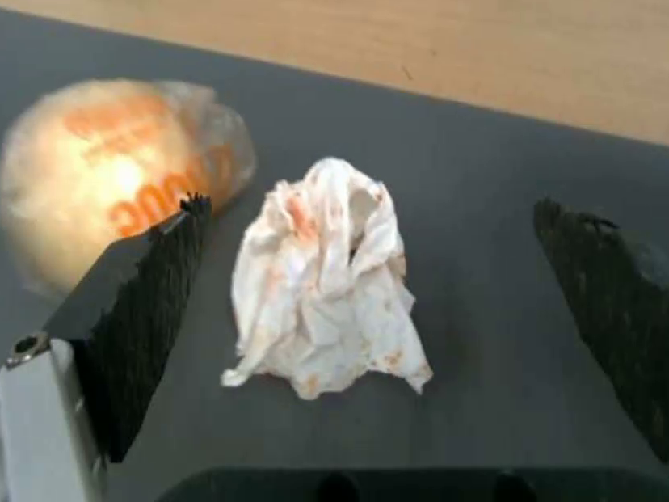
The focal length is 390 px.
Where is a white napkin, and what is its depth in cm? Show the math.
Position in the image: (321, 298)
Opposite edges: (232, 284), (405, 273)
Apparent span = √((405 − 232)² + (284 − 273)²) = 173 px
Actual span ≈ 7.7 cm
Depth = focal length × actual span ÷ apparent span = 390 × 7.7 ÷ 173 = 17.4 cm
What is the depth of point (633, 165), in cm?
25.4
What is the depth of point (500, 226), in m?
0.218
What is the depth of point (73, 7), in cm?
32.7
